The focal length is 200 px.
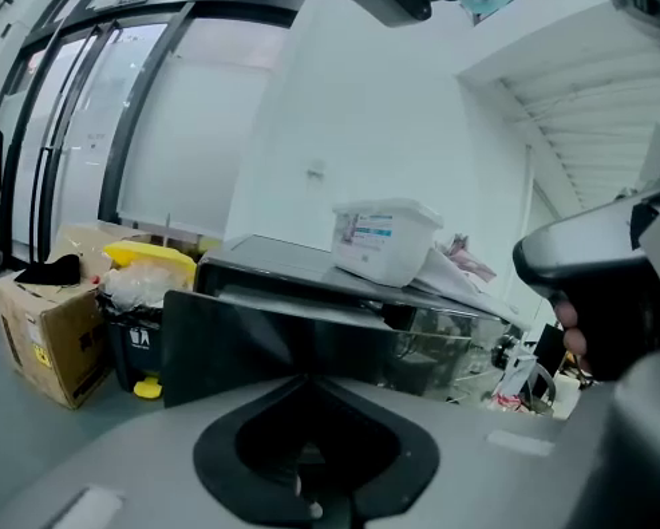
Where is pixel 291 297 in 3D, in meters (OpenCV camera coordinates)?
(-0.029, 0.025, 0.149)

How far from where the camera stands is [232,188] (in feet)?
3.733

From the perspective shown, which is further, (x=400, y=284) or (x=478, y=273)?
(x=478, y=273)

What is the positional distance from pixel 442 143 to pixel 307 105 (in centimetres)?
87.2

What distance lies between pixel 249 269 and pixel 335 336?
0.077 m

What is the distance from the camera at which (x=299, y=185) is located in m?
0.975

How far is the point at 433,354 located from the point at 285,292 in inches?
4.57

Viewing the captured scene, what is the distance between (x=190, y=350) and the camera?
0.300 ft

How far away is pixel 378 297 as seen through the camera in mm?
161

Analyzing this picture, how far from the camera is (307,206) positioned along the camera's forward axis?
3.291ft

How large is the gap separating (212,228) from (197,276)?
122.1cm

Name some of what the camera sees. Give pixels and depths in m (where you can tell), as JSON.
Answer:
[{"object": "machine", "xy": [276, 330], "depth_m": 0.102}, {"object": "tub", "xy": [386, 243], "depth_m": 0.221}, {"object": "black bin", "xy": [137, 338], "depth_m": 0.546}, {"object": "cardboard box", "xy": [48, 330]}]

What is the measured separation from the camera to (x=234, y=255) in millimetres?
161

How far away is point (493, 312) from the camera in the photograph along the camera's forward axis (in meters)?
0.259

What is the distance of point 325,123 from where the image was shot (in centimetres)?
95.4

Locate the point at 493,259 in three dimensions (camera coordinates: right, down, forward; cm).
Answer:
(136.3, -6.5, 148.6)

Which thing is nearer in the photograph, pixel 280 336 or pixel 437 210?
pixel 280 336
